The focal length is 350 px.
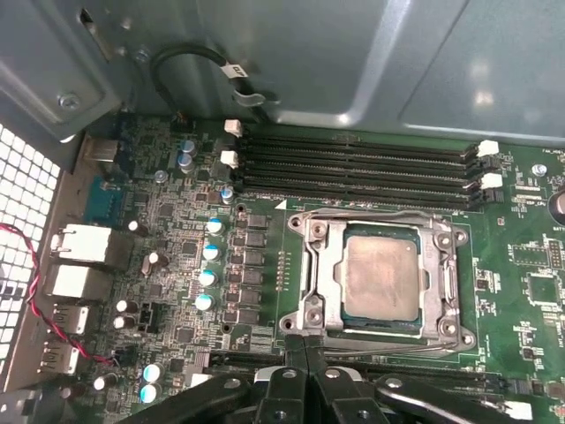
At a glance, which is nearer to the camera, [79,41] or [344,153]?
[79,41]

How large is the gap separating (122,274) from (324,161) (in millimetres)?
131

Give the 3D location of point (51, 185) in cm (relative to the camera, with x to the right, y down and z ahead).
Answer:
(-10.7, -1.4, 16.3)

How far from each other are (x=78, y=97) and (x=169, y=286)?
0.332 ft

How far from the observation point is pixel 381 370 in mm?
174

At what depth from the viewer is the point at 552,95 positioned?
177mm

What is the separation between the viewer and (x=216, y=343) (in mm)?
181

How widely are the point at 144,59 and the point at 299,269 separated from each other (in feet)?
0.437

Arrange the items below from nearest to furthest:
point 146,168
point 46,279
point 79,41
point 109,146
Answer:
point 79,41 → point 46,279 → point 109,146 → point 146,168

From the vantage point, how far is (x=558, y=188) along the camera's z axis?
209 mm

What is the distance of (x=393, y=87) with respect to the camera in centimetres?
18.1

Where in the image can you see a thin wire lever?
(370, 215)

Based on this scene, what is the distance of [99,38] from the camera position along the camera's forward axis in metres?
0.141

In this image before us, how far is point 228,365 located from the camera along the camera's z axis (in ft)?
0.565

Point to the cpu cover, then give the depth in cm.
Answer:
[311,265], 18.9 cm

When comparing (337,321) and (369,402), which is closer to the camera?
(369,402)

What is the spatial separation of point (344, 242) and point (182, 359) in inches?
4.12

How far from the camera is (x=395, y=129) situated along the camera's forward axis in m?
0.216

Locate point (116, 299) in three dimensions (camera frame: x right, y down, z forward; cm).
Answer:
(-8.7, 4.4, 18.6)
